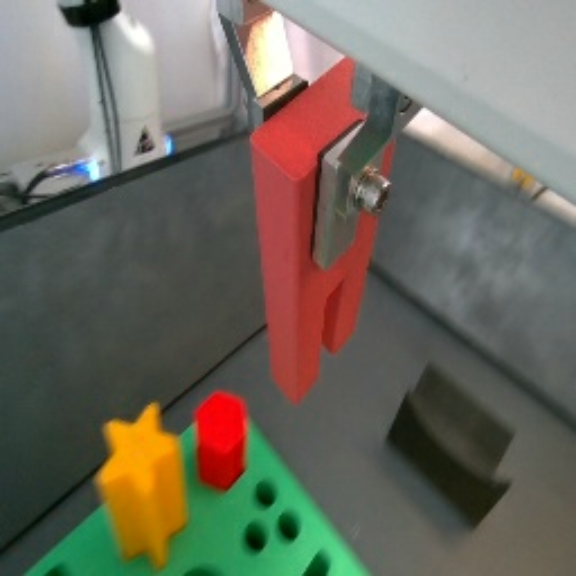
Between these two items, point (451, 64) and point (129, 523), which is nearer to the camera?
point (451, 64)

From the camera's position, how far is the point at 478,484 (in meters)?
0.377

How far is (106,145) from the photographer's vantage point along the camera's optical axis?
1.897ft

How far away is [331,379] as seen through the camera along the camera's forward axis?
500 mm

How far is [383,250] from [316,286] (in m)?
0.526

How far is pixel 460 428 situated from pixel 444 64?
47.9 centimetres

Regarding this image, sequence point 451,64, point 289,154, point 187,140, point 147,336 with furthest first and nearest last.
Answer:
point 187,140
point 147,336
point 289,154
point 451,64

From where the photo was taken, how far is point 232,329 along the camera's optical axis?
49.8 centimetres

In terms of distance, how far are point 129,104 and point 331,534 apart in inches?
21.21

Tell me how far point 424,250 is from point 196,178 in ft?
1.314

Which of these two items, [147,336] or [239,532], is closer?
[239,532]

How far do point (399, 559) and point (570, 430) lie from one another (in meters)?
0.322

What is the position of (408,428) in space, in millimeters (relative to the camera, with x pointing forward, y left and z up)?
(420, -152, -124)

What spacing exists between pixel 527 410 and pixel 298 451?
35.1 centimetres

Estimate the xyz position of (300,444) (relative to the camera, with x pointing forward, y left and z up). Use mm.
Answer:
(434, -23, -142)

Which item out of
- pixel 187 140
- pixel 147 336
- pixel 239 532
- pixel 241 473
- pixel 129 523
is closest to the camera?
pixel 129 523

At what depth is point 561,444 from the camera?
483mm

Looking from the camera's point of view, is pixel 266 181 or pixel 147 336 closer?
pixel 266 181

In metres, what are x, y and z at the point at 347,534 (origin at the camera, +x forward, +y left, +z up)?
(0.378, -0.072, -0.198)

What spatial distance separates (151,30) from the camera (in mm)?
880

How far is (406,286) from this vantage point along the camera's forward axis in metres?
0.625

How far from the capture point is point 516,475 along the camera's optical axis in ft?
1.465

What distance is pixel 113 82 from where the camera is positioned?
0.537 meters
